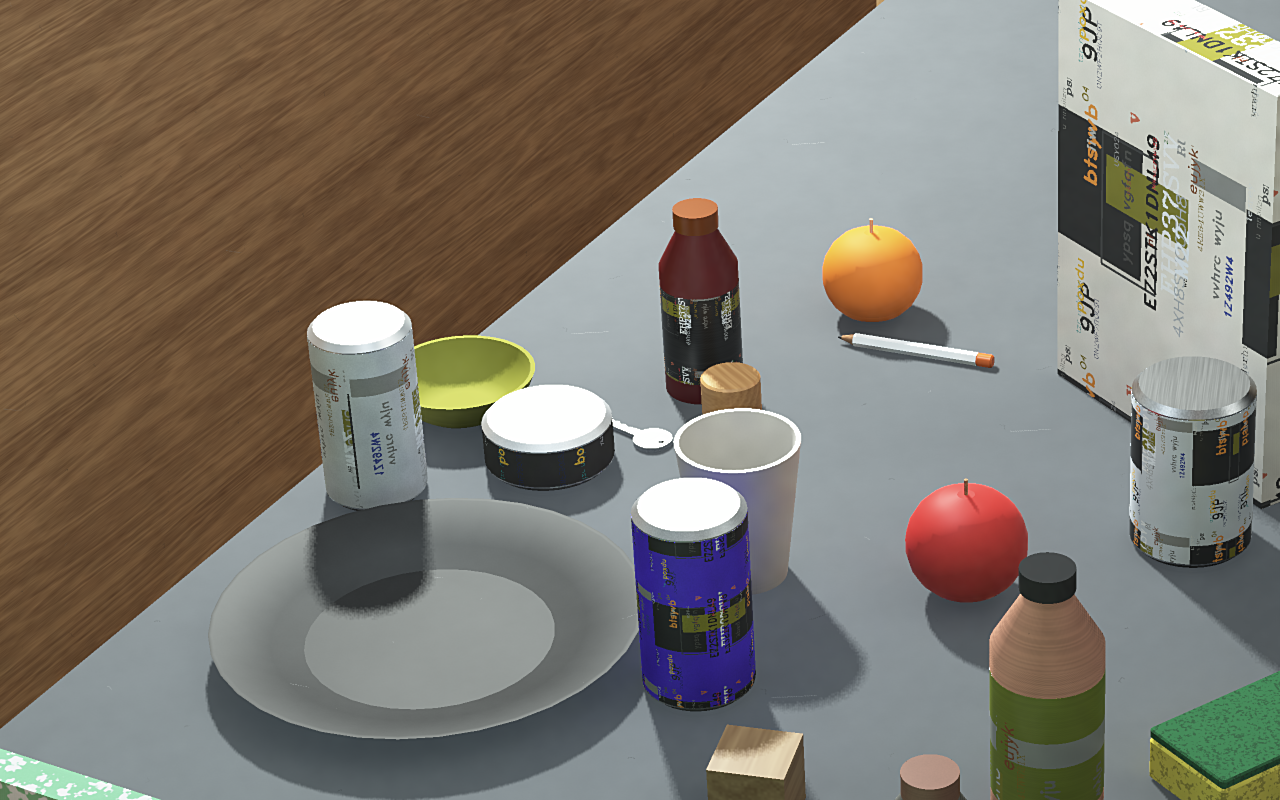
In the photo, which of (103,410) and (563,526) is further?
(103,410)

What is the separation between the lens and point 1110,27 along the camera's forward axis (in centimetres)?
204.5

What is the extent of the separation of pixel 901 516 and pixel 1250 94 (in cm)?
34.6

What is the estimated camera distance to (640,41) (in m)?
3.11

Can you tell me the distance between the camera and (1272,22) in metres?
2.71

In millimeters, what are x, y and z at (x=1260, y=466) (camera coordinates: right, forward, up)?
(383, 2042, -41)

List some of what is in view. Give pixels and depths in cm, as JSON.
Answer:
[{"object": "bowl", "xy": [468, 377], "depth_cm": 224.8}, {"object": "bottle", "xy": [698, 299], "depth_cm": 217.3}]

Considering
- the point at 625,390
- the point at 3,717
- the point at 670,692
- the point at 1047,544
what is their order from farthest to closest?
1. the point at 3,717
2. the point at 625,390
3. the point at 1047,544
4. the point at 670,692

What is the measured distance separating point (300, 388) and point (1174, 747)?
1110 mm

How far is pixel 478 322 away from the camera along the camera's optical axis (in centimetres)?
295.3

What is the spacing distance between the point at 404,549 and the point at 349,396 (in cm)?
10.3

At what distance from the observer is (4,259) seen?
7.726 feet

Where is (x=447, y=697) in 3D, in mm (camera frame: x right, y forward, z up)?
(-112, 1922, -173)

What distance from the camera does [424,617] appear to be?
6.555 ft

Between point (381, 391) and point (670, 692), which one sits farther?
point (381, 391)

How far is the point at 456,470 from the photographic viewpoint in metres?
2.16

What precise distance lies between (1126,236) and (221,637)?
2.044ft

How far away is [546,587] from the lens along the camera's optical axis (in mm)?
2015
